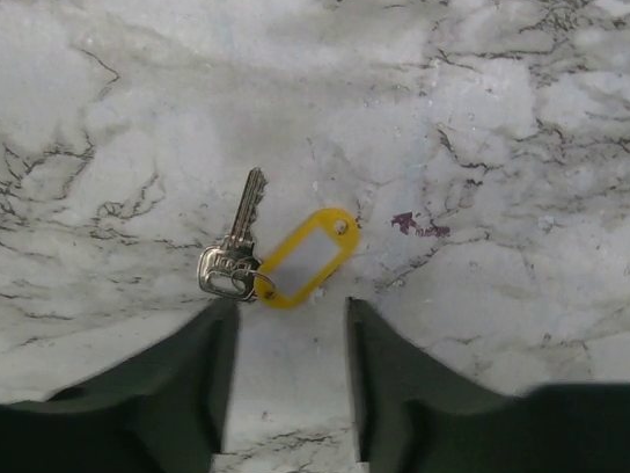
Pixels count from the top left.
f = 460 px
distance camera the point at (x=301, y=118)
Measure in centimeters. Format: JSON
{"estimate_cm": 16.8}

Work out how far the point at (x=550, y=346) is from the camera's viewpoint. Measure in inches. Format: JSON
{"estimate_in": 8.3}

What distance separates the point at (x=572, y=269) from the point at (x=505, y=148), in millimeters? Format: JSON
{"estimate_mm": 65}

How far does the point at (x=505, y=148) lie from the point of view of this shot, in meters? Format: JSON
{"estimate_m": 0.180}

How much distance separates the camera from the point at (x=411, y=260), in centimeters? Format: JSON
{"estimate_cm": 18.9}

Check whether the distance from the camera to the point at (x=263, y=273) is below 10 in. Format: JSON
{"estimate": true}

